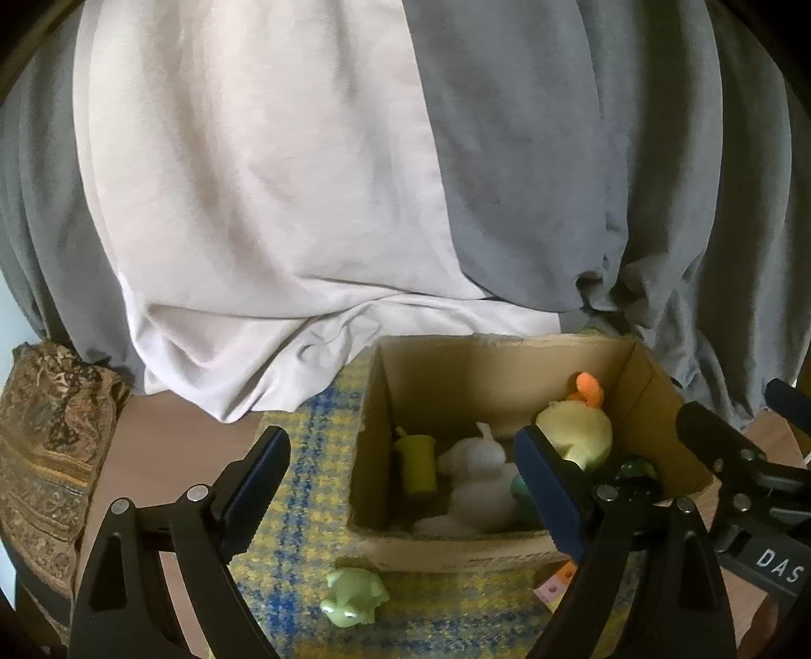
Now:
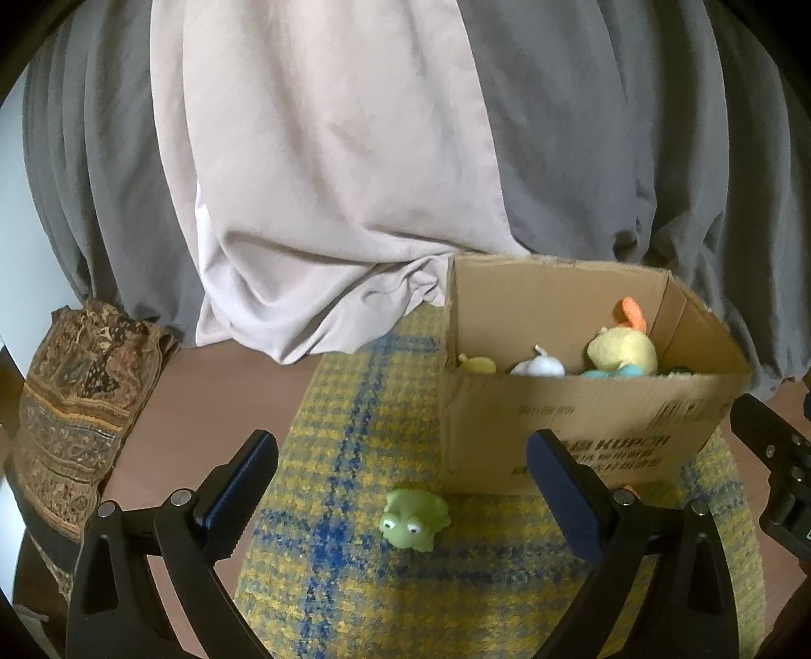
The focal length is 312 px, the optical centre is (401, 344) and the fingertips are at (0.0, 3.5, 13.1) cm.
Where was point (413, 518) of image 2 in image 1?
[348, 606]
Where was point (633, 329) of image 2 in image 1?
[587, 405]
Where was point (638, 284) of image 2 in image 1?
[597, 355]
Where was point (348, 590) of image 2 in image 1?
[303, 653]
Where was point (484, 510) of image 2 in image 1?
[422, 586]
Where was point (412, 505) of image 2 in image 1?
[348, 591]
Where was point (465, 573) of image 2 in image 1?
[405, 642]
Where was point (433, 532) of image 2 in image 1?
[372, 608]
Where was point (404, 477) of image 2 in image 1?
[345, 553]
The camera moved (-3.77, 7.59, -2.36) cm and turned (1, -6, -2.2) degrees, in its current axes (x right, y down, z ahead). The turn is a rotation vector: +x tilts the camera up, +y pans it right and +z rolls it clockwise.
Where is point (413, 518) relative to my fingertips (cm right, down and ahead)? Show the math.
Match in image 1: (348, 606)
Lens distortion: too large to triangulate
Estimated depth: about 19.2 cm
Right of the camera: about 0.8 cm
Down from the camera: about 12.1 cm
From the fingertips = (right, down, depth) - fingertips = (0.8, 12.1, 19.2) - (0.0, 3.5, 13.1) = (0.8, 8.6, 6.1) cm
Between the fingers? no
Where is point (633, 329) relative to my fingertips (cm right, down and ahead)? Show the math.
Match in image 1: (587, 405)
Lens distortion: too large to triangulate
Estimated depth: about 23.2 cm
Right of the camera: about 21.7 cm
Down from the camera: about -1.4 cm
From the fingertips = (right, down, depth) - fingertips = (21.7, -1.4, 23.2) - (0.0, 3.5, 13.1) = (21.7, -4.9, 10.1) cm
Between the fingers? no
